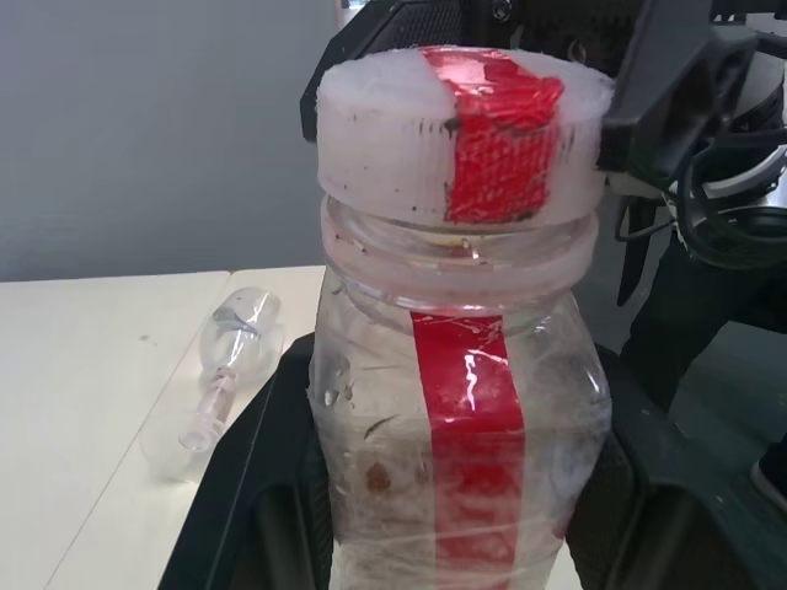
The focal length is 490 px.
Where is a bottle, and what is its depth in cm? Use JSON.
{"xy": [460, 396], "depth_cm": 5.9}
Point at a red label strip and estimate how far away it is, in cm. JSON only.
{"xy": [493, 166], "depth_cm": 5.4}
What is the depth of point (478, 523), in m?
0.07
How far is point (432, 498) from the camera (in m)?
0.06
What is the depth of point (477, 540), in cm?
6.7
